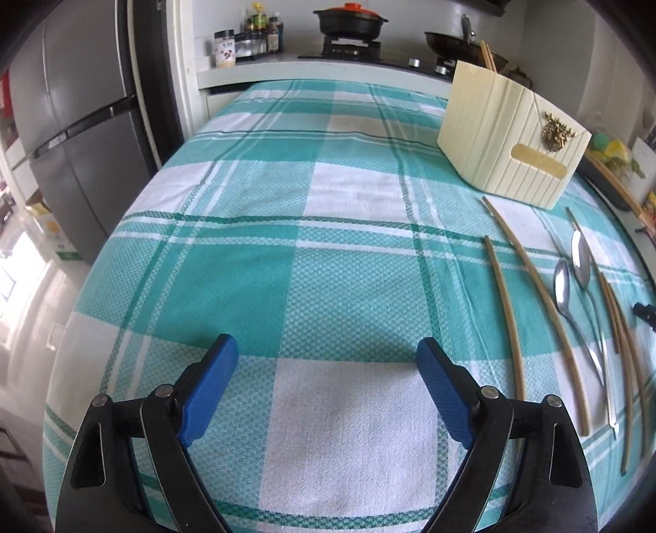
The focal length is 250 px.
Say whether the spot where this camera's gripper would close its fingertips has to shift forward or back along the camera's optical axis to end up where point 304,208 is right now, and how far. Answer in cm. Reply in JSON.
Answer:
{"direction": "forward", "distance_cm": 4.9}

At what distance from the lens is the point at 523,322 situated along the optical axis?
0.425ft

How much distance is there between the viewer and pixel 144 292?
12.8 cm

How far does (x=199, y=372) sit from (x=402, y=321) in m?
0.101

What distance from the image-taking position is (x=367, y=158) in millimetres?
234

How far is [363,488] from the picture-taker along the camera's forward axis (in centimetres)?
7.7

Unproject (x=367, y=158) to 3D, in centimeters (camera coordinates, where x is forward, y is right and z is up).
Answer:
(23.5, 4.2, 11.3)

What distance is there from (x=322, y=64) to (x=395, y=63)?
11.23 inches

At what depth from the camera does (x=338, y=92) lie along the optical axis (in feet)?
1.385

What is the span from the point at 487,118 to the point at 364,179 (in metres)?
0.139

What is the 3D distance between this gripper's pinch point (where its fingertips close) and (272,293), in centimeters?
3.7

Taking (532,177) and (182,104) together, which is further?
(182,104)

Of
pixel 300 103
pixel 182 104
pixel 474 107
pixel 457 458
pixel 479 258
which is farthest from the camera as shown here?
pixel 182 104

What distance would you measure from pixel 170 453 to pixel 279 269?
0.114 metres

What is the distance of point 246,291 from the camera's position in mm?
135

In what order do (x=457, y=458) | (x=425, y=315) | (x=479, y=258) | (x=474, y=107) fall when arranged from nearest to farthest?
1. (x=457, y=458)
2. (x=425, y=315)
3. (x=479, y=258)
4. (x=474, y=107)

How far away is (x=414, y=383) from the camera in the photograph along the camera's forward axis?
108mm

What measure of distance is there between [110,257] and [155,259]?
0.165ft

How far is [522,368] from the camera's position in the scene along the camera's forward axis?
106 mm

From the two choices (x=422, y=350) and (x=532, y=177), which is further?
(x=532, y=177)

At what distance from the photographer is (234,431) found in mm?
90

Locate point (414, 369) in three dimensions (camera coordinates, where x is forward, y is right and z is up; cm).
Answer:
(11.2, 4.3, -4.8)

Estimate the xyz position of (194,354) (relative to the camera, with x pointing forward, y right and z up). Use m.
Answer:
(0.110, -0.066, -0.042)

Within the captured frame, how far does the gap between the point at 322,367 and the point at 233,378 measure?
0.043 m

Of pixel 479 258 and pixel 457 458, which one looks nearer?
pixel 457 458

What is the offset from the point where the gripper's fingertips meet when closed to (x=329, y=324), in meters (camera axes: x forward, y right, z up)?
(-0.004, 0.002, 0.008)

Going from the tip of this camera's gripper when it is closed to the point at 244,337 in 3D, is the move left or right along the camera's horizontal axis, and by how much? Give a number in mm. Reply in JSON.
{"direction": "left", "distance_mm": 41}
